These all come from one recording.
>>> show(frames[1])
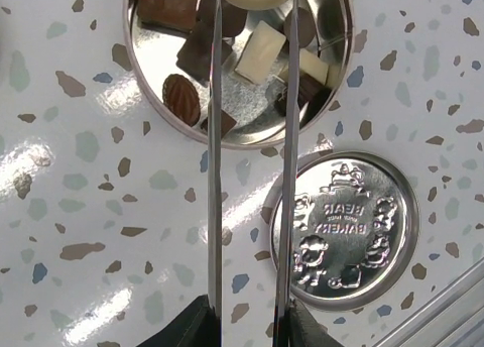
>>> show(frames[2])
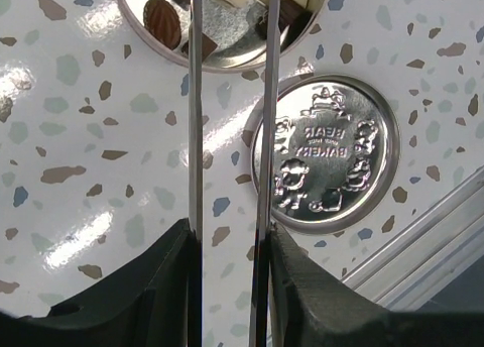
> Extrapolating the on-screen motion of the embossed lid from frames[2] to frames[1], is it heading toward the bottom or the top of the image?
the bottom
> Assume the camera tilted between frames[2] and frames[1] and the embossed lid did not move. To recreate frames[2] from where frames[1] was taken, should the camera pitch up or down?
down
